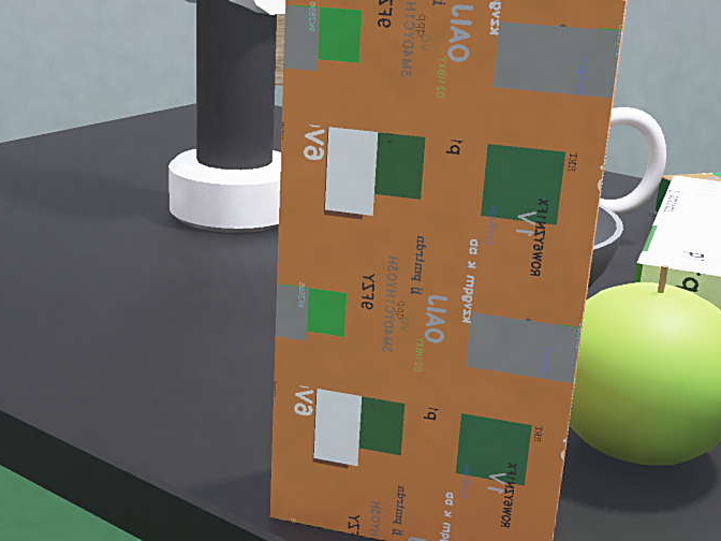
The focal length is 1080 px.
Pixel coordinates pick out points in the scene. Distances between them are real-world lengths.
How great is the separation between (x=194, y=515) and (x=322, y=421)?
6.5 centimetres

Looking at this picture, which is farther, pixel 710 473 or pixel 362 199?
pixel 710 473

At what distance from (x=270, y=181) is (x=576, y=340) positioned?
1.149 ft

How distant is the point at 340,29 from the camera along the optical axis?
0.302 m

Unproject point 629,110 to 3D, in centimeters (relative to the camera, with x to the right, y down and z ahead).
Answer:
(15.5, -9.3, 63.2)

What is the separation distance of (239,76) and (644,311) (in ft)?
1.042

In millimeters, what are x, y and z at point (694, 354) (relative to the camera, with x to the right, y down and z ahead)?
(115, 29, 379)

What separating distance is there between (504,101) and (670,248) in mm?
189

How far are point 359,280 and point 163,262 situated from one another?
28.4 centimetres

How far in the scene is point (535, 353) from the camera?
0.319 m

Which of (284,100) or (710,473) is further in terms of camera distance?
(710,473)

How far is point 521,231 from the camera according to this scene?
30.8 cm

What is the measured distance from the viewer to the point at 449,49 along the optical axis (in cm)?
29.7

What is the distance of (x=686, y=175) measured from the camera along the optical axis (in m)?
0.715

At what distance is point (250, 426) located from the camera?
16.59 inches

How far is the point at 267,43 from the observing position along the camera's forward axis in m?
0.628

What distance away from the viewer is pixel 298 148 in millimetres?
317

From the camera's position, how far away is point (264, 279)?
0.573 meters

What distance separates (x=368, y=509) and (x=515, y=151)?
128mm

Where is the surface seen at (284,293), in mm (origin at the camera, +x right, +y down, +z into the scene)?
(-23, 7, 333)
